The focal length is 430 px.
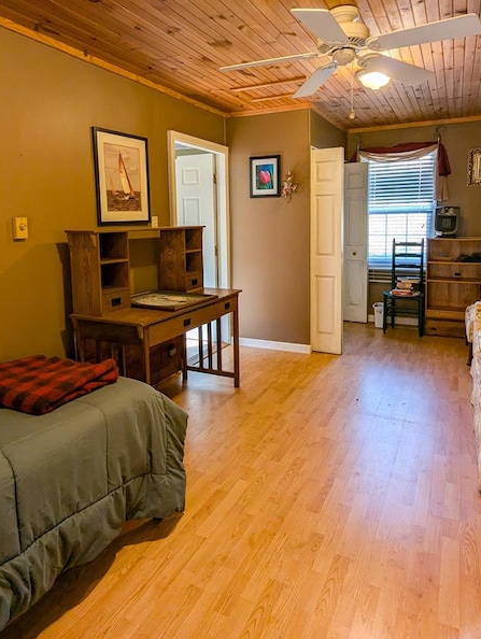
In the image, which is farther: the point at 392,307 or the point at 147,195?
the point at 392,307

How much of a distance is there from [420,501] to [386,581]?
55 cm

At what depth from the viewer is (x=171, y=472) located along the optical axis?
207 centimetres

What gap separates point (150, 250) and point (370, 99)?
8.32 ft

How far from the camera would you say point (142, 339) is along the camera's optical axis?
2536mm

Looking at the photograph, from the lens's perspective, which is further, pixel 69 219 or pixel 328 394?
pixel 328 394

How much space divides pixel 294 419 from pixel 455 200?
3647mm

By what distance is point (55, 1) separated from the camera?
6.64 ft

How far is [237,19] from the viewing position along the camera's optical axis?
7.30 feet

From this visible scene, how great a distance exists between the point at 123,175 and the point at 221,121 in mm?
1701

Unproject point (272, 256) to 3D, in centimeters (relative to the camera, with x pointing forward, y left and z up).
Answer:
(443, -34, 67)

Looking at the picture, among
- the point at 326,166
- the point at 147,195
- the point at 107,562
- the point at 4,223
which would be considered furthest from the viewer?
the point at 326,166

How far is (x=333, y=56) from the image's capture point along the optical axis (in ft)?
7.11

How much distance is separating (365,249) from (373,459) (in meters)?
3.49

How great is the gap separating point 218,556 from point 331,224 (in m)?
3.11

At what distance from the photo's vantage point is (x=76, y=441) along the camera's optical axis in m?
1.63

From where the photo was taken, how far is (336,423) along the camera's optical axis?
3.03m

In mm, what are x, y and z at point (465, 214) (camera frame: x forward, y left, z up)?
(5029, -2715, 1276)

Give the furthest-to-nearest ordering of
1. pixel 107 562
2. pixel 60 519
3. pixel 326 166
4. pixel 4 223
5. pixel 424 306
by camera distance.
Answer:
pixel 424 306, pixel 326 166, pixel 4 223, pixel 107 562, pixel 60 519

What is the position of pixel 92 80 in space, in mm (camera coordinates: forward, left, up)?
(2710, 981, 1586)

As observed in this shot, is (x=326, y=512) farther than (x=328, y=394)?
No

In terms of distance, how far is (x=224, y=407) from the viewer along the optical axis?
10.9 feet

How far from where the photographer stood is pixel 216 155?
434 cm
